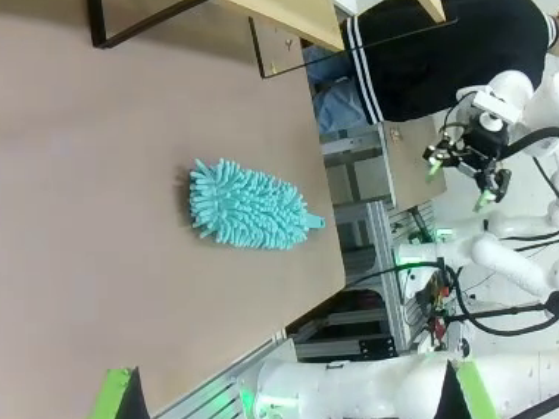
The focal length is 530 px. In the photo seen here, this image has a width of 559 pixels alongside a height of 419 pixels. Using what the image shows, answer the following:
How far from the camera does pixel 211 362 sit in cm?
68.5

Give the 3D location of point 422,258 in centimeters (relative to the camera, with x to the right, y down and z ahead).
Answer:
(56.7, 18.9, 205.7)

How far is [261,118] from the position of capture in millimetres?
924

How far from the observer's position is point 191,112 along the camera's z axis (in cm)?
74.7

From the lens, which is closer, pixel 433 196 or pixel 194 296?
pixel 194 296

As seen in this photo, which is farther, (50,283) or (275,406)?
(275,406)

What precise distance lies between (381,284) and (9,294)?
172.1 centimetres

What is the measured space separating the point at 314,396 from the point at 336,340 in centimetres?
127.7

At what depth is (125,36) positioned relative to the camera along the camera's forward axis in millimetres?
576

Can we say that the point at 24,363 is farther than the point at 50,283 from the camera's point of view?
No

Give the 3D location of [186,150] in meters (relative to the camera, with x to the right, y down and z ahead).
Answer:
(-0.128, -0.081, 0.723)

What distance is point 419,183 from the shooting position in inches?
90.53

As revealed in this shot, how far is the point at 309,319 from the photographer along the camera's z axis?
7.582 ft

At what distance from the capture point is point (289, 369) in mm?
1017

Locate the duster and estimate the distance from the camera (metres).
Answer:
[249,208], 0.775 metres

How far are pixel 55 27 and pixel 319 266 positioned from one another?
67.0 centimetres

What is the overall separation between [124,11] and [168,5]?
0.10 m

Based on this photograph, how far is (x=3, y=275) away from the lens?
1.441 ft
